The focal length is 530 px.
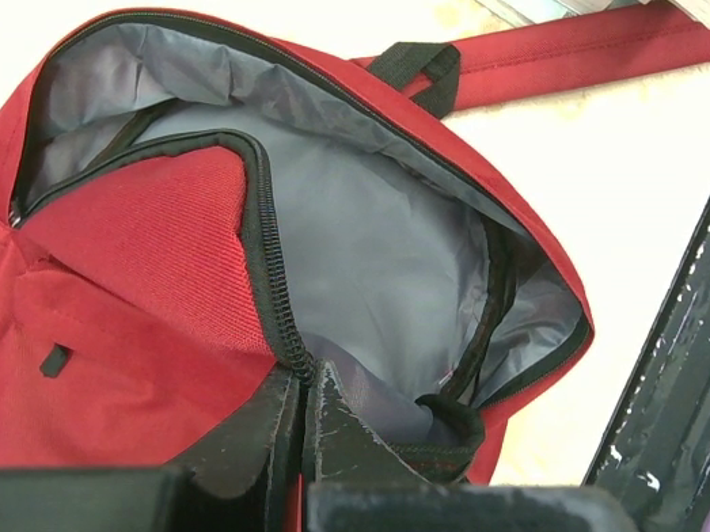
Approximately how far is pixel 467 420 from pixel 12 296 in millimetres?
259

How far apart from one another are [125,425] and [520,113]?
1.021 feet

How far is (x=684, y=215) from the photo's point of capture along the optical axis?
35.9 cm

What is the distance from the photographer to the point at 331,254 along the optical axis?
1.071 ft

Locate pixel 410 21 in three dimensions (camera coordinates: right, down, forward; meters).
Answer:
(0.037, -0.166, 0.363)

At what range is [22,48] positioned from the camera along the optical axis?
0.357m

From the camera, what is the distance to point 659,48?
347 mm

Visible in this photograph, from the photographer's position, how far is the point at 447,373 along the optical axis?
12.98 inches

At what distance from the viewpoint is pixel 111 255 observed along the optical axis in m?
0.185

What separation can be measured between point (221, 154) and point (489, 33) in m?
0.237

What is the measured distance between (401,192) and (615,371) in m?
0.185

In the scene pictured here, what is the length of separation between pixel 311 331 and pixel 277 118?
0.130 metres

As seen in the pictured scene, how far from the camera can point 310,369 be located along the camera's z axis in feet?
0.419

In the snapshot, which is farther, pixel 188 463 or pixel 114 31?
pixel 114 31

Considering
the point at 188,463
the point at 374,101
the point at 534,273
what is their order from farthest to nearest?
the point at 534,273 → the point at 374,101 → the point at 188,463

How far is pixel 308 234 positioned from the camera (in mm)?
324

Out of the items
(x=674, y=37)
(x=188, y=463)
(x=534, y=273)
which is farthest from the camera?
(x=674, y=37)

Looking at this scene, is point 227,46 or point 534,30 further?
point 534,30

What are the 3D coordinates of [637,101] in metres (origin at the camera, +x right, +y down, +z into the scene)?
(0.190, -0.111, 0.364)

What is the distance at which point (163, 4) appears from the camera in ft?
1.184

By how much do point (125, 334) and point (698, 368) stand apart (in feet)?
1.162

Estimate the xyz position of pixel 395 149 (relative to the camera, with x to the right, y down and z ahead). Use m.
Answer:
(0.023, -0.065, 0.303)
